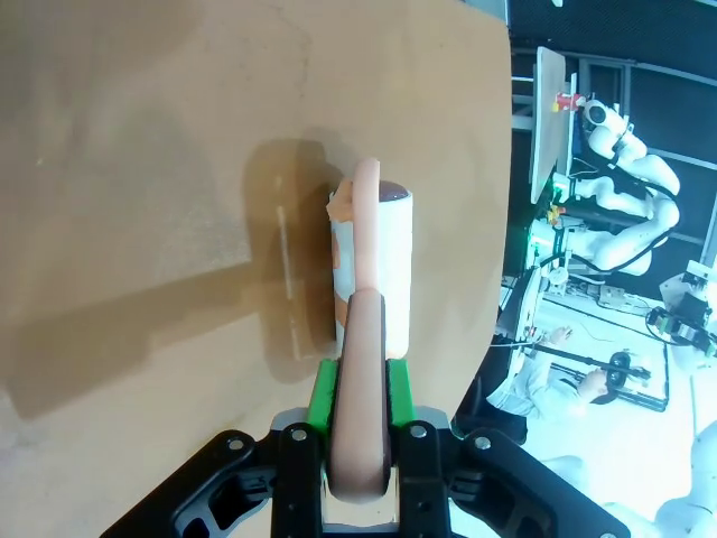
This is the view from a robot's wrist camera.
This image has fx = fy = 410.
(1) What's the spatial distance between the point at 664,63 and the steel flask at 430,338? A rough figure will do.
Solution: I can't find the steel flask in this picture.
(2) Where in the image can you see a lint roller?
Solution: 375,270
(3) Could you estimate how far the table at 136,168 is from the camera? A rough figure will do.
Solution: I'd say 12 cm.
